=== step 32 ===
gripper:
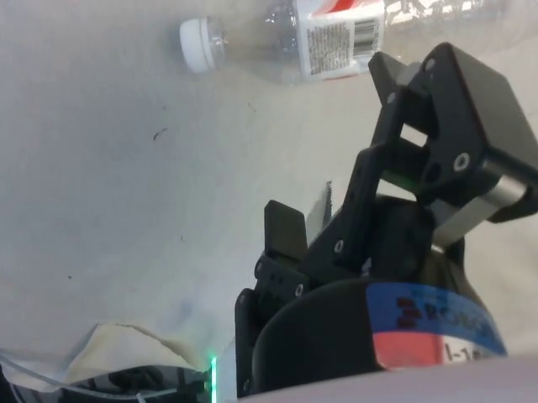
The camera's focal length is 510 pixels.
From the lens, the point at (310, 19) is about 29.4 cm away.
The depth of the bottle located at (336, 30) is 29.9 cm.
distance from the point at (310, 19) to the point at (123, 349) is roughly 47.7 cm
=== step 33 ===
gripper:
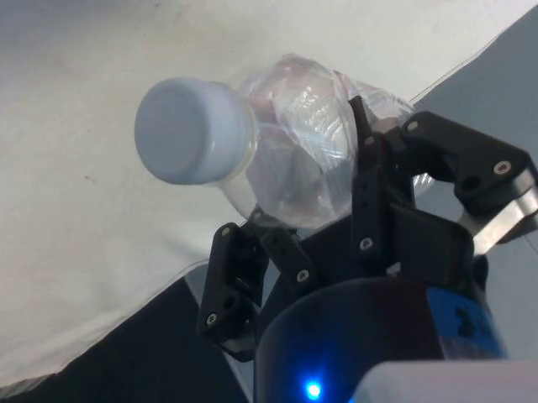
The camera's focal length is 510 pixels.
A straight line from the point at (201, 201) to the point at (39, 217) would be 18.3 cm long.
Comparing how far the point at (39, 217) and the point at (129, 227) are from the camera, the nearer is the point at (39, 217).
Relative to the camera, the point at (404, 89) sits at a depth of 58.7 cm.
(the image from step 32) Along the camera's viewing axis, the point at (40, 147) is 42.1 cm out.
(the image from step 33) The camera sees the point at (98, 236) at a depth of 49.4 cm.
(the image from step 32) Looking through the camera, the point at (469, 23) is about 34.7 cm away.
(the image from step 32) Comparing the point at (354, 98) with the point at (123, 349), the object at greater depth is the point at (123, 349).
